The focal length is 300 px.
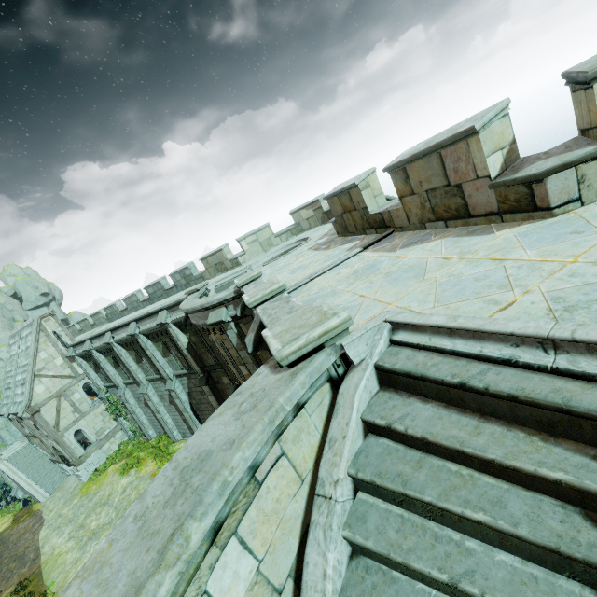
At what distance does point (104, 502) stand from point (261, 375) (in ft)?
84.2

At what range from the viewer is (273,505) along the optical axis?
268cm

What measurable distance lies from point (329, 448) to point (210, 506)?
126 cm

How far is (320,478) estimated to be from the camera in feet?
9.36

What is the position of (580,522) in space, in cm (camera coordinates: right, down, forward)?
(164, 131, 174)

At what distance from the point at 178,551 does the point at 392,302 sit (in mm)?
3141

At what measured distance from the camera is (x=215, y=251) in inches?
723

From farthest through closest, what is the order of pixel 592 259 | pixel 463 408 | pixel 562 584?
pixel 592 259 → pixel 463 408 → pixel 562 584

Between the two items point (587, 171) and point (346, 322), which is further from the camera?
point (587, 171)

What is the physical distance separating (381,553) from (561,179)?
177 inches

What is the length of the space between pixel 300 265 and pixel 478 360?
6.96 metres

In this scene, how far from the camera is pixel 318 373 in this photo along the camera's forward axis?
10.2 feet

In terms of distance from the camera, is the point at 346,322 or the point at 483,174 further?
the point at 483,174

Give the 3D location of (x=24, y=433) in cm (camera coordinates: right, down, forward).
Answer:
(-2578, 1269, 2811)

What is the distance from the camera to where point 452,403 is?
8.36 feet

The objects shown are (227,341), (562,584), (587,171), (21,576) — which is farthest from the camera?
(21,576)

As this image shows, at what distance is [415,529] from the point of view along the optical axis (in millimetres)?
2357

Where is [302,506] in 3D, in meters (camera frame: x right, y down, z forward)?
(0.04, 2.04, 2.92)

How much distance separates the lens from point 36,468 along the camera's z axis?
27031mm

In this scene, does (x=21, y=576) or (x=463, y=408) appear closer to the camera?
(x=463, y=408)

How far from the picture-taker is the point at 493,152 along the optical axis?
421cm

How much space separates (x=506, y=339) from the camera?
2260mm

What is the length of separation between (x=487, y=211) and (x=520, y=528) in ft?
13.7
